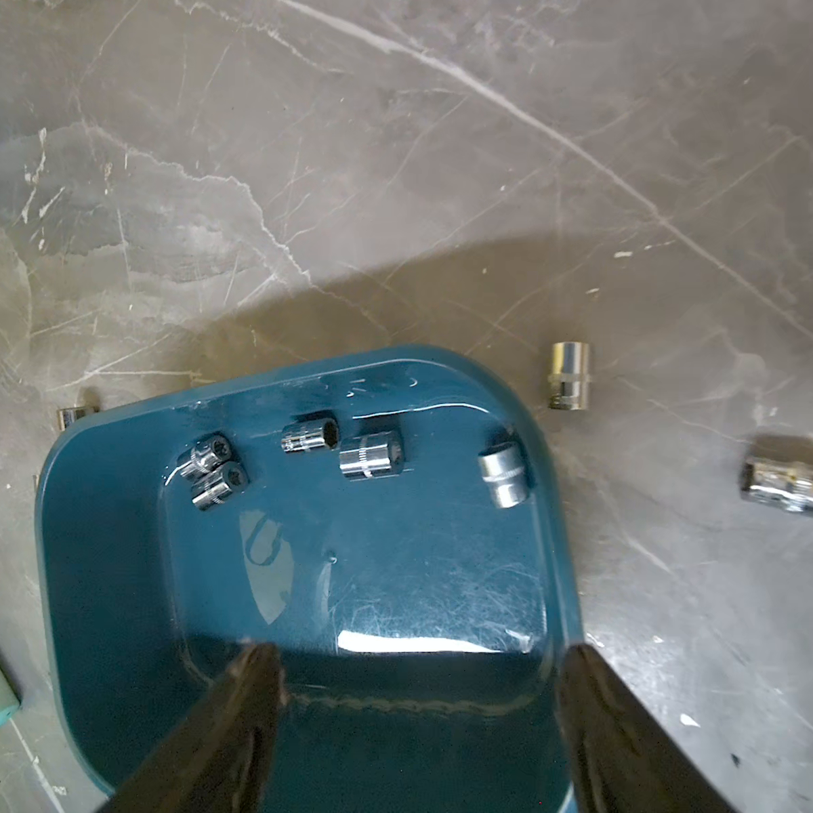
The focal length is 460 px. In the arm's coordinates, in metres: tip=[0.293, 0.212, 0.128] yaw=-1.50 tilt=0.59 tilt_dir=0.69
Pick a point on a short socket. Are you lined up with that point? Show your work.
Short socket: at (503, 467)
Spot straight below the gripper: (502, 531)
Gap right in the picture ~ 0.003 m
Gap up in the picture ~ 0.029 m
Picture right, in the arm's axes = (cos(yaw), sin(yaw)) = (cos(-1.50), sin(-1.50)) = (0.071, -0.997)
Picture up, in the arm's axes = (-sin(yaw), cos(yaw)) = (0.997, 0.071)
Move = gap right * picture right + gap up * picture up = 0.003 * (0.071, -0.997) + 0.029 * (0.997, 0.071) = (0.029, -0.001) m
Target = tip + move = (0.293, 0.212) + (0.029, -0.001) = (0.322, 0.211) m
Length of the move = sqrt(0.029**2 + (-0.001)**2) = 0.029 m
Lined up (within 0.02 m)? 0.029 >= 0.02, so no
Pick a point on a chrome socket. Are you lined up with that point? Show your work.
Chrome socket: at (223, 484)
Spot straight below the gripper: (502, 531)
Gap right in the picture ~ -0.142 m
Gap up in the picture ~ 0.013 m
Picture right, in the arm's axes = (cos(yaw), sin(yaw)) = (cos(-1.50), sin(-1.50)) = (0.071, -0.997)
Picture up, in the arm's axes = (-sin(yaw), cos(yaw)) = (0.997, 0.071)
Move = gap right * picture right + gap up * picture up = -0.142 * (0.071, -0.997) + 0.013 * (0.997, 0.071) = (0.003, 0.142) m
Target = tip + move = (0.293, 0.212) + (0.003, 0.142) = (0.296, 0.354) m
Length of the move = sqrt(0.003**2 + 0.142**2) = 0.142 m
Lined up (within 0.02 m)? 0.142 >= 0.02, so no
